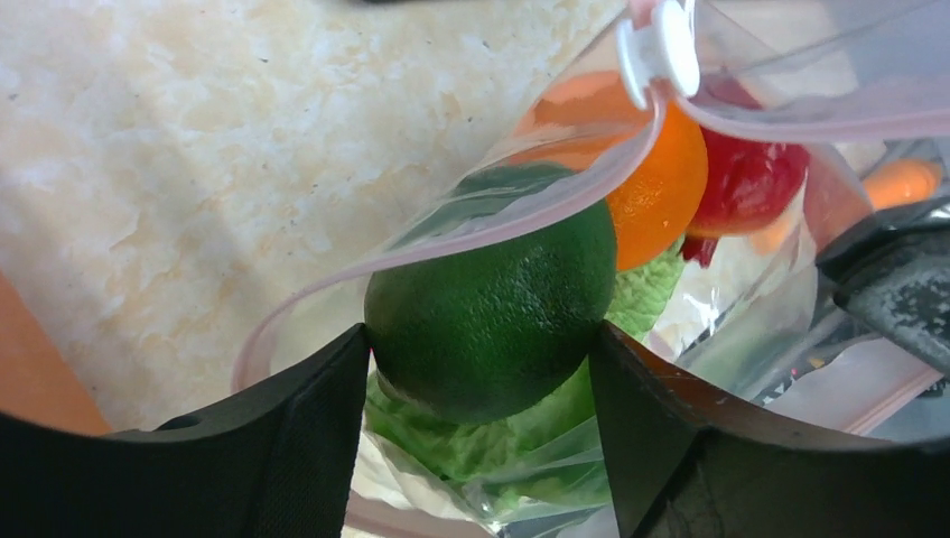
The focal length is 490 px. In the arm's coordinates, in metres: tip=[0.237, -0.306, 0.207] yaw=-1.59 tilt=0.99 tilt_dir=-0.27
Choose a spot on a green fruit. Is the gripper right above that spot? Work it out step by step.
Green fruit: pixel (486, 314)
Where the gripper would land: (482, 331)
Error right in the image ≈ -0.010 m
Error up in the image ≈ 0.006 m
Image right, in the arm's axes = (cos(yaw), sin(yaw)) = (cos(-1.59), sin(-1.59)) = (-0.019, -1.000)
Image up, in the arm's axes = (-sin(yaw), cos(yaw)) = (1.000, -0.019)
Move = error right × image right + error up × image up = -0.010 × (-0.019, -1.000) + 0.006 × (1.000, -0.019) = (0.006, 0.010) m
Goal = tip + move = (0.237, -0.306) + (0.006, 0.010) = (0.243, -0.296) m
Length of the move = √(0.006² + 0.010²) = 0.012 m
Lined up (within 0.02 m)? 0.012 < 0.02, so yes
